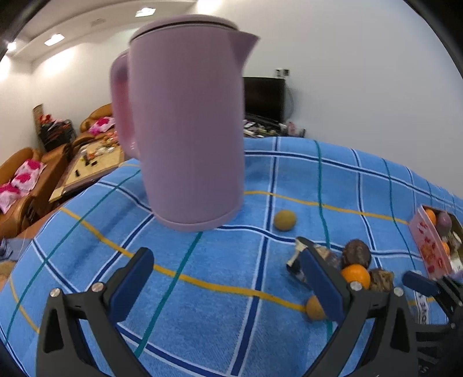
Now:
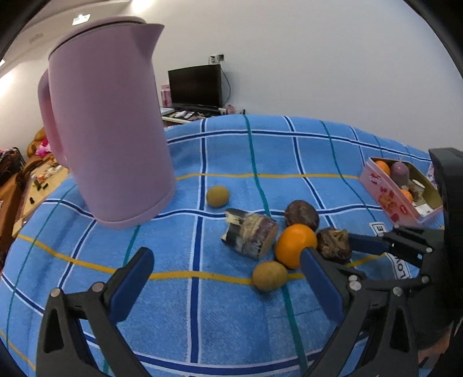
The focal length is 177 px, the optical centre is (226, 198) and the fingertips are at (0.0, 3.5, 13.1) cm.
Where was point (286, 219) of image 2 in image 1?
[344, 257]
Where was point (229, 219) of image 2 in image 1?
[299, 247]
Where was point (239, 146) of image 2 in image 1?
[308, 172]
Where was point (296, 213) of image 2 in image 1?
[353, 252]
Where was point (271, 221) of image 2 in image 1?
[335, 256]
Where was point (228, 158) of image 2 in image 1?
[296, 183]
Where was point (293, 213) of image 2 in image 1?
[351, 252]
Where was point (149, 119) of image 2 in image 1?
[231, 127]
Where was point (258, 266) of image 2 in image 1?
[313, 295]
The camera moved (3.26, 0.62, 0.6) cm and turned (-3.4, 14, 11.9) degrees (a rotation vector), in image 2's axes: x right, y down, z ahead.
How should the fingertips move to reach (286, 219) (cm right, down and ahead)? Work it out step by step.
Same point in image 1: (344, 257)
Lens distortion: too large to triangulate
Depth: about 17.3 cm
Right of the camera: about 6.2 cm
Down from the camera: about 2.2 cm
Offset = (right, down, depth) - fingertips = (6.2, 2.2, 17.3) - (0.0, 3.5, 13.1) = (6.2, -1.3, 4.2) cm
Between the fingers? no
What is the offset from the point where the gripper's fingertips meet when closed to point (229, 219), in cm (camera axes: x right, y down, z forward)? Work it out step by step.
Same point in image 1: (299, 247)
Lens distortion: too large to triangulate
Depth: about 15.3 cm
Right of the camera = (x - centre x) * depth / focal length = (229 - 226) * 15.3 / 177 = 0.3 cm
Down from the camera = (y - centre y) * depth / focal length = (219 - 198) * 15.3 / 177 = 1.8 cm
Offset = (right, down, depth) - fingertips = (0.3, 1.8, 15.3) - (0.0, 3.5, 13.1) = (0.3, -1.7, 2.2) cm
Between the fingers? no
